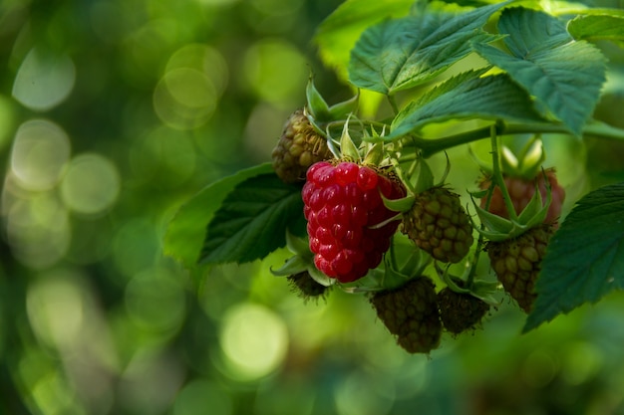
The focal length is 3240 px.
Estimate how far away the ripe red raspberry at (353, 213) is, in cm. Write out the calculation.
Endpoints: (346, 160), (346, 283)
Real size ≈ 2.2 cm
Size in the image = 283 − 160 = 123 px
Distance from the camera = focal length × real size ÷ size in the image = 3240 × 2.2 ÷ 123 = 58.0 cm
